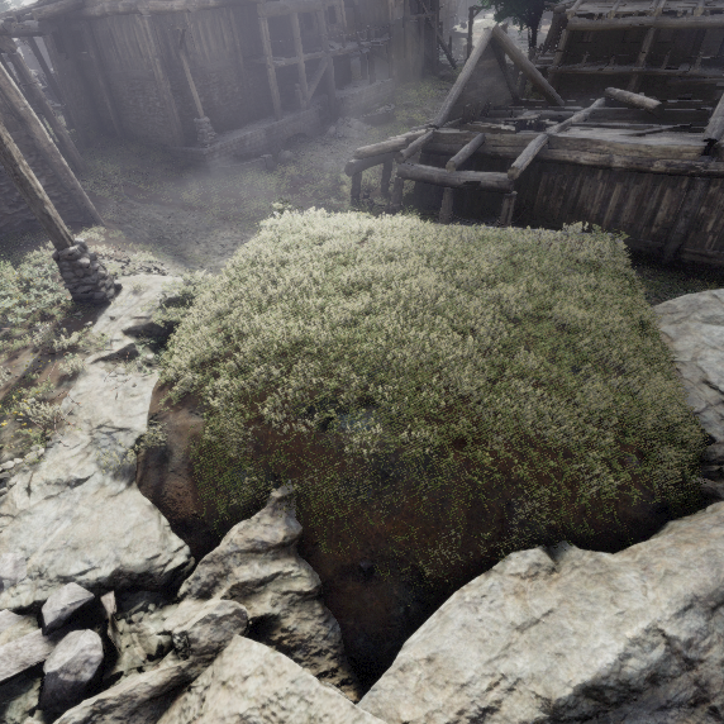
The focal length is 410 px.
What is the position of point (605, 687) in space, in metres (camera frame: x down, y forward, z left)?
(2.87, 3.70, -2.14)

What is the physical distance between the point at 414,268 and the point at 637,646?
575cm

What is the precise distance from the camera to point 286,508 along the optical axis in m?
5.26

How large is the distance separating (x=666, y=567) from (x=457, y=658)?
2301 millimetres

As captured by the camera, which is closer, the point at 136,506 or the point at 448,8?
the point at 136,506

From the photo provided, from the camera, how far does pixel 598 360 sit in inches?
246

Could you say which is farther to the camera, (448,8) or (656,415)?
(448,8)

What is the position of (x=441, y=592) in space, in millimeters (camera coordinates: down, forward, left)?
(2726, 4881, -931)

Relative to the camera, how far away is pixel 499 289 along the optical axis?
7001mm

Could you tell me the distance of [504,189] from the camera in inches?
534

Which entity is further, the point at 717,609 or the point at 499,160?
the point at 499,160

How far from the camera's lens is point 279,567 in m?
4.96

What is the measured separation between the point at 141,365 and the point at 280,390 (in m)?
3.41

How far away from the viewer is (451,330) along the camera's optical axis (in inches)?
244

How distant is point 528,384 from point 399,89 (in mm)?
33191

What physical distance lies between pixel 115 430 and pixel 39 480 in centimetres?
110

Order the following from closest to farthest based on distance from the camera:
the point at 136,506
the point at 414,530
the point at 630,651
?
the point at 630,651 → the point at 414,530 → the point at 136,506

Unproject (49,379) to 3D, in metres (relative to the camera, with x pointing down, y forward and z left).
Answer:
(0.29, 6.86, 5.39)

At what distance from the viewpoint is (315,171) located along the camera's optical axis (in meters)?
20.5

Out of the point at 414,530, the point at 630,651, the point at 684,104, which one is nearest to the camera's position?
the point at 630,651

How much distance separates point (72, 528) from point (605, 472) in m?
6.72

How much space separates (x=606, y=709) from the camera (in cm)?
370

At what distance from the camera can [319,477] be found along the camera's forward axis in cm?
544
